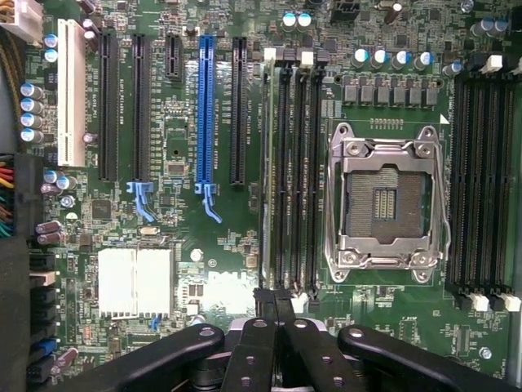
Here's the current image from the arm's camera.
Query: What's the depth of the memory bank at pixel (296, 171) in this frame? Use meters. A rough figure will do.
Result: 0.21 m
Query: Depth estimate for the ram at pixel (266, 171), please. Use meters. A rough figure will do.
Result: 0.21 m
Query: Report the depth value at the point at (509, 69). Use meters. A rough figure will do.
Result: 0.20 m
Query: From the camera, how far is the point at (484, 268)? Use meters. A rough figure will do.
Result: 0.21 m
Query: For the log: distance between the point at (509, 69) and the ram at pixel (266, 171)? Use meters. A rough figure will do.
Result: 0.16 m
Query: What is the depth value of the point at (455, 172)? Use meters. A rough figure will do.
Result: 0.21 m
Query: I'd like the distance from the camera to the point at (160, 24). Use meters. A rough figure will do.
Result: 0.20 m
